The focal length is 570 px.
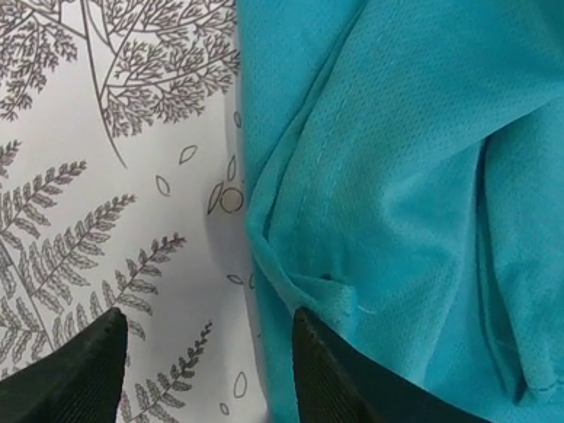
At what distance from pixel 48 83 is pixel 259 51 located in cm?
6.4

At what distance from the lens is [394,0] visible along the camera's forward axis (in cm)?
15.8

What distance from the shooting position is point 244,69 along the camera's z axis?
0.532 feet

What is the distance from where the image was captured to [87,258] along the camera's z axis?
0.17 meters

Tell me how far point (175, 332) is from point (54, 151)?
2.62 inches

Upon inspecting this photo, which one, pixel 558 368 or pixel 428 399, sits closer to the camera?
pixel 428 399

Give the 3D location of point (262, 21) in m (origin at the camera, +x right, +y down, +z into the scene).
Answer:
(-0.006, -0.052, 0.161)

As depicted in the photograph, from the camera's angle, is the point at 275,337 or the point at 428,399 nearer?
the point at 428,399

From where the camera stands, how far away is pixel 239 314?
0.18 meters

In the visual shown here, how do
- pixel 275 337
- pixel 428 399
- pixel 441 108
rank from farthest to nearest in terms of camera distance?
1. pixel 275 337
2. pixel 441 108
3. pixel 428 399

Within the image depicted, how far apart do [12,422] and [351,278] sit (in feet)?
0.33

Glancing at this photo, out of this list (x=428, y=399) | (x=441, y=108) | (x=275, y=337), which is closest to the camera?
(x=428, y=399)

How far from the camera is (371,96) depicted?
0.15m

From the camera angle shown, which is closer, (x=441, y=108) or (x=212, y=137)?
(x=441, y=108)

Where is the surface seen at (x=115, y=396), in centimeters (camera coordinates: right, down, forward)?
(-3.8, 4.2, 12.4)

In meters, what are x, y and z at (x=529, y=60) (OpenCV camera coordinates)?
(0.062, -0.038, 0.153)

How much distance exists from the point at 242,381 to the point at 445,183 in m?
0.09

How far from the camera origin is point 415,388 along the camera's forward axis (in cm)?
9.3

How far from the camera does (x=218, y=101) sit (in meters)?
0.17

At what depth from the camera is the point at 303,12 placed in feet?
0.53

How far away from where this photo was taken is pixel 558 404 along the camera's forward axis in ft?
0.59

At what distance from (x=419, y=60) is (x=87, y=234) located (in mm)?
106

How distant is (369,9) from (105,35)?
0.250 feet
